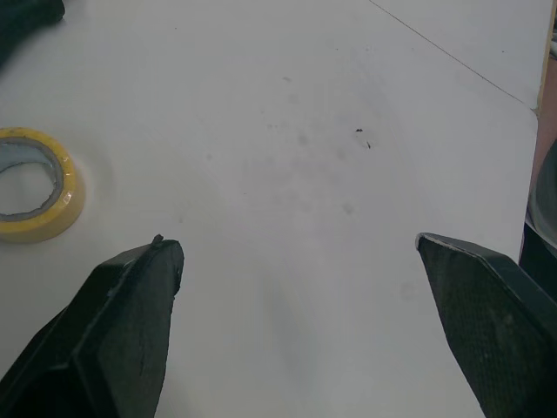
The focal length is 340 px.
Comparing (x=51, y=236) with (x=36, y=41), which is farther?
(x=36, y=41)

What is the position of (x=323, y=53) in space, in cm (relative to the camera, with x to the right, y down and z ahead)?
(3.1, -11.0, 23.9)

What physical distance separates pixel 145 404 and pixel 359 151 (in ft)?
0.62

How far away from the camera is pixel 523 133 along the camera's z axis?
0.29 m

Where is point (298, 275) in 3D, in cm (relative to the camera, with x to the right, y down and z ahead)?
(1.1, 3.4, 17.8)

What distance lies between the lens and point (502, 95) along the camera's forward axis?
0.29 meters

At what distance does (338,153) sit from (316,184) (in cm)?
2.9

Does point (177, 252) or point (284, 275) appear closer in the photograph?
point (177, 252)

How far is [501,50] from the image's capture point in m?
0.32

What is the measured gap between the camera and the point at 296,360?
0.523 feet

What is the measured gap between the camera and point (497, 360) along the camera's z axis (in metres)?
0.07

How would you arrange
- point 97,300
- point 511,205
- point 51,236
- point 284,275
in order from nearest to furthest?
point 97,300 → point 51,236 → point 284,275 → point 511,205

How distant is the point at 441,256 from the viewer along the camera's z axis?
8.8 cm

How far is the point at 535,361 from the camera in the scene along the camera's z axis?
0.06m

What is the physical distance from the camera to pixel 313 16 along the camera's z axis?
0.812 ft

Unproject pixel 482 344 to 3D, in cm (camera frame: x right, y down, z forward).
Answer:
(4.2, 2.8, 7.0)

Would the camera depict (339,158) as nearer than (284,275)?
No

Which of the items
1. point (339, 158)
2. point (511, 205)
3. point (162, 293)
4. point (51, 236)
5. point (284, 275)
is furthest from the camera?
point (511, 205)

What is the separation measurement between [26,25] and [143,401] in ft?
0.62

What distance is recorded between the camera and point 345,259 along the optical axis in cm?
19.0

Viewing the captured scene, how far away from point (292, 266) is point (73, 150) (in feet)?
0.40

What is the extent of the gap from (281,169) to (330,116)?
5.5cm

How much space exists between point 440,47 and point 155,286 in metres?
0.31
